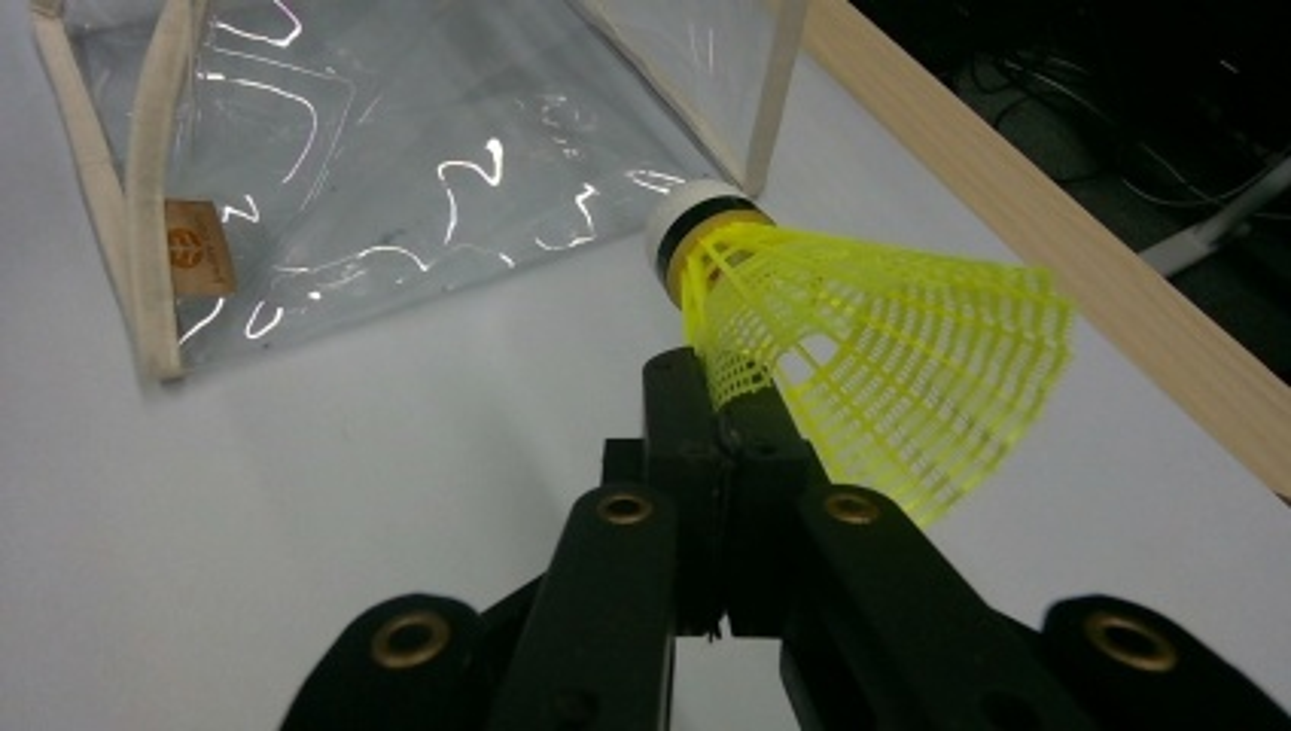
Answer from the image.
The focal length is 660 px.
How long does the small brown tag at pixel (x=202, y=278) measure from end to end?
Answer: approx. 2.9 cm
